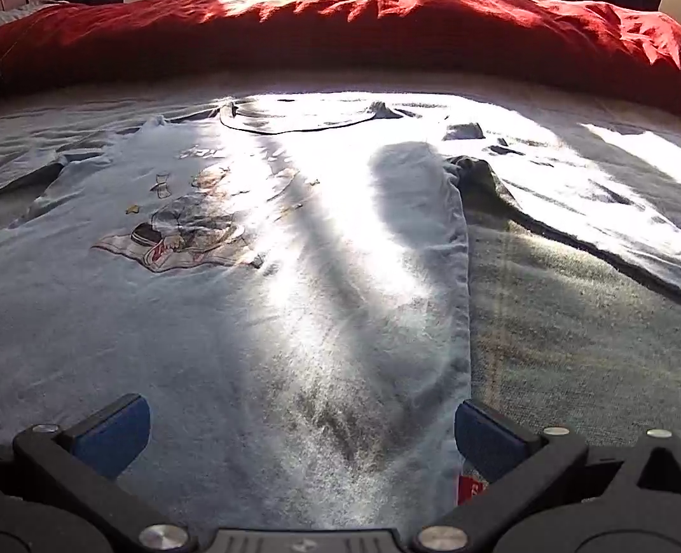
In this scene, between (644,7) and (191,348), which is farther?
(644,7)

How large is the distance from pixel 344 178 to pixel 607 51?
649 mm

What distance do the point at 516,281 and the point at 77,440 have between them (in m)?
0.242

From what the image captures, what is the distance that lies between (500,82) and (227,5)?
0.565m

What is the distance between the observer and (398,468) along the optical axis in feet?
0.579

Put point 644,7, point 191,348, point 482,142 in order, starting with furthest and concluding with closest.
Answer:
point 644,7
point 482,142
point 191,348

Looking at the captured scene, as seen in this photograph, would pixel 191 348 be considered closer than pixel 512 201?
Yes

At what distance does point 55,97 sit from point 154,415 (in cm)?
90.8

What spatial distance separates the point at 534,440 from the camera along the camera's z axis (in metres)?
0.091

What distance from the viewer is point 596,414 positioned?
0.622 ft

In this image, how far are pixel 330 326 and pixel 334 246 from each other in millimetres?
70

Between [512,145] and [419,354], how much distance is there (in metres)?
0.324

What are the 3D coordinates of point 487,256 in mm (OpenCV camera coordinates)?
(91, -13, 283)

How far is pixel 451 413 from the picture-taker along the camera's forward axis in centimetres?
19.3

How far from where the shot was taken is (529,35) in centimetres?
68.2

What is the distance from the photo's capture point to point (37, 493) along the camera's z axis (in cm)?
6.8

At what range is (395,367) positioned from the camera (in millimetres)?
213

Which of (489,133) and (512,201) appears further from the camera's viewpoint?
(489,133)

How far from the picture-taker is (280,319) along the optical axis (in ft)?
0.784

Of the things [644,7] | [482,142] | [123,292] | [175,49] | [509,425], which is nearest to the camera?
[509,425]

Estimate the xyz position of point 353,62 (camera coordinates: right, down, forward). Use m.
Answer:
(0.026, -0.369, 0.761)

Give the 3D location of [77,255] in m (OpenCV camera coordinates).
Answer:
(-0.181, -0.016, 0.293)

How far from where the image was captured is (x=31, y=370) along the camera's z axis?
207 mm
